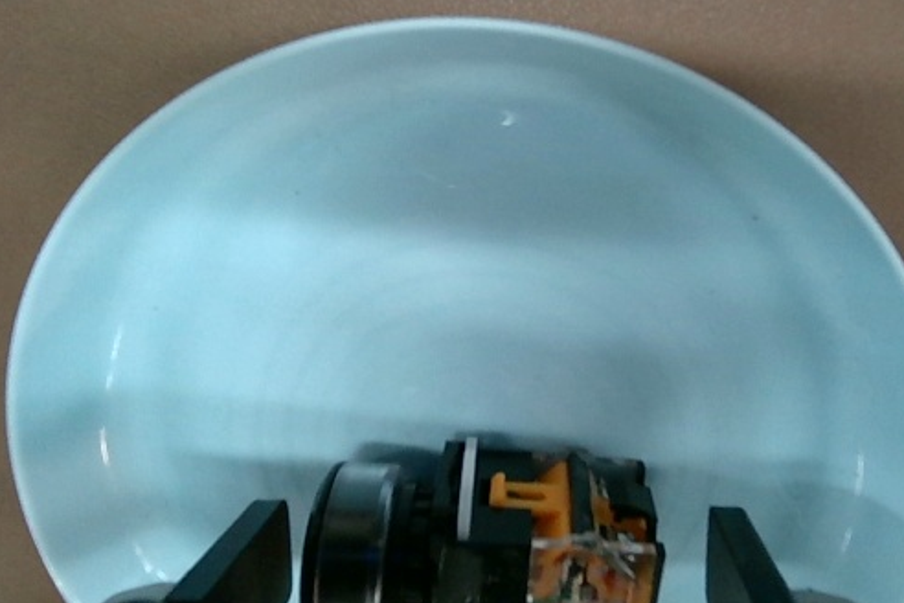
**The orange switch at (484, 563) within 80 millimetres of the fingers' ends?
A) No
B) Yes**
B

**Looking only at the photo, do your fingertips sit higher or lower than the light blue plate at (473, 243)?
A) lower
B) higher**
A

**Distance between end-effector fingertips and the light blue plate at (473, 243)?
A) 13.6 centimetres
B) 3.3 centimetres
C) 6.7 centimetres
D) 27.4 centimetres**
C

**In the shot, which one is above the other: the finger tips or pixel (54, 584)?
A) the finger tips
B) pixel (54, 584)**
A

